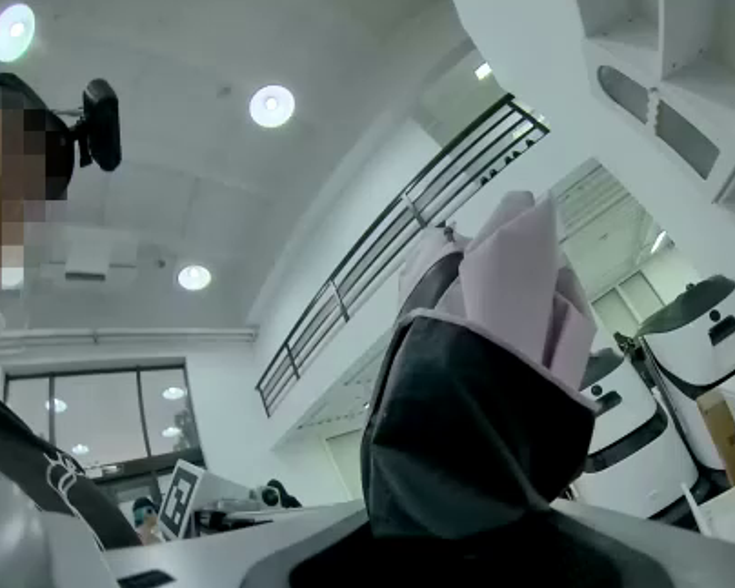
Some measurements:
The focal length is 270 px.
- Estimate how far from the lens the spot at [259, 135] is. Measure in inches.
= 147.5
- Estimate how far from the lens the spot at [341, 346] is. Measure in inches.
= 138.3
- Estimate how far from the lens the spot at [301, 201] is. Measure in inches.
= 182.5
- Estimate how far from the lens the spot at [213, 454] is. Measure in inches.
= 161.3
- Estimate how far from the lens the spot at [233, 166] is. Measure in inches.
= 154.5
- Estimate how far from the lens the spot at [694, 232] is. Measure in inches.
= 36.1
